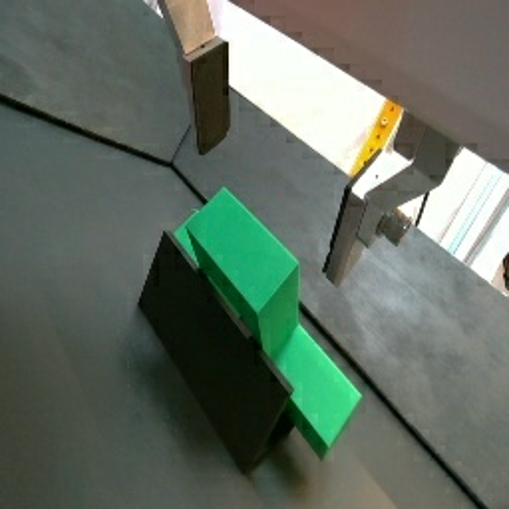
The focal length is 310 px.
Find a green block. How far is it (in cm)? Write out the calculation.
Location: (255, 273)
Edge pixels: (220, 294), (283, 245)
Apparent size = √((283 − 220)² + (294 − 245)²) = 80 px
True size ≈ 4.5 cm
Distance from the camera = focal length × true size ÷ apparent size = 310 × 4.5 ÷ 80 = 17.4 cm
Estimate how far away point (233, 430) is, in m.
0.180
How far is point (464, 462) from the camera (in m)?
0.314
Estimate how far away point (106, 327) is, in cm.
19.7
